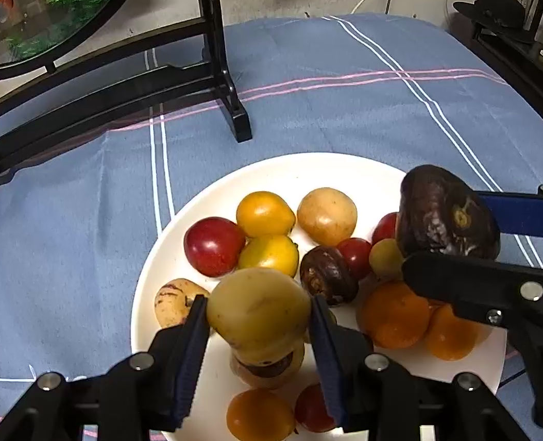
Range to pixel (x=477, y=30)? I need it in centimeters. 81.3 cm
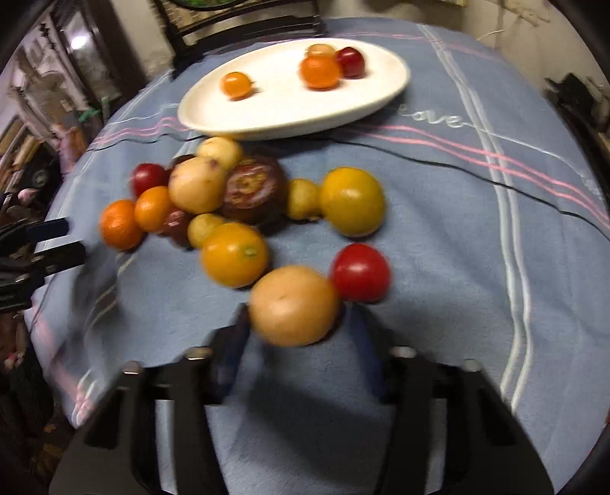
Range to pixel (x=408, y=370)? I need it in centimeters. 6.5 cm
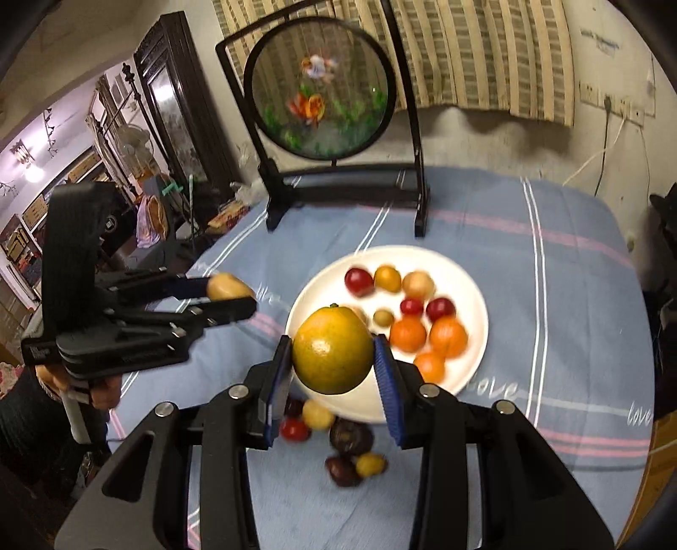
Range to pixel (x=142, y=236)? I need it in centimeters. 176.8 cm
